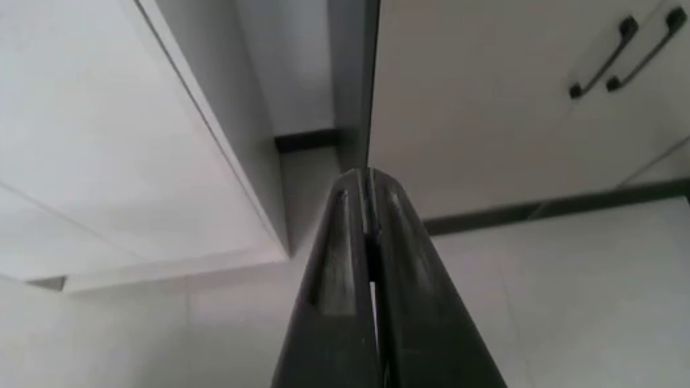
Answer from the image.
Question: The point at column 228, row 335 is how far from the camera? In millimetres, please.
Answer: Roughly 1051 millimetres.

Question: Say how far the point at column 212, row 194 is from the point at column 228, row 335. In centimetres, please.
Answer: Roughly 53.0 centimetres.

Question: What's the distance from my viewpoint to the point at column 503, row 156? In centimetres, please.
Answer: Roughly 72.9 centimetres.

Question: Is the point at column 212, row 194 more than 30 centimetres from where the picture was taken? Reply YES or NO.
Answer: YES.

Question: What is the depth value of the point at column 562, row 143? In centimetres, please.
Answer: Roughly 72.4 centimetres.

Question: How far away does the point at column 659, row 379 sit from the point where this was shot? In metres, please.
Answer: Roughly 1.030 metres.

